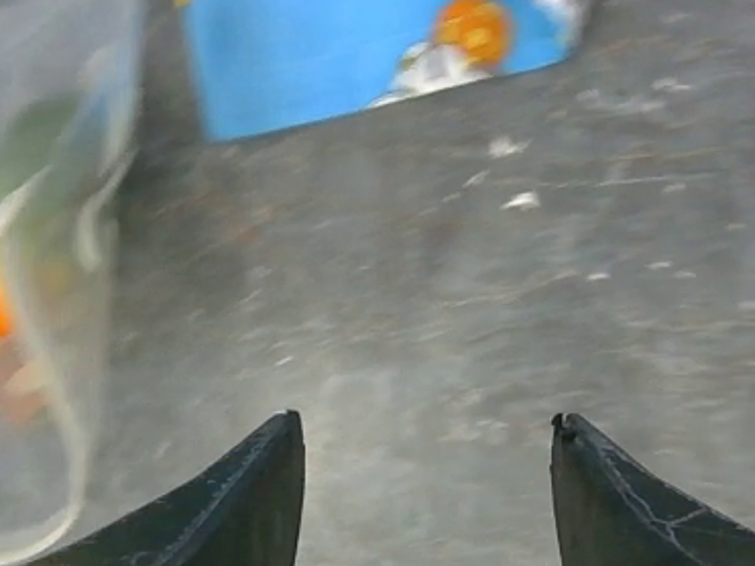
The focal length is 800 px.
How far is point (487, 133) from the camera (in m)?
0.346
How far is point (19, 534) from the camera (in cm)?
42.6
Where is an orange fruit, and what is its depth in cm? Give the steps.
Pixel: (473, 21)
Edge pixels: (447, 7), (509, 46)
Size in pixels = √((509 − 447)² + (46 − 7)²) = 73 px
Actual size ≈ 3.2 cm
Depth = focal length × actual size ÷ size in pixels = 800 × 3.2 ÷ 73 = 35.1 cm
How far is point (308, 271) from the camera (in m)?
0.372
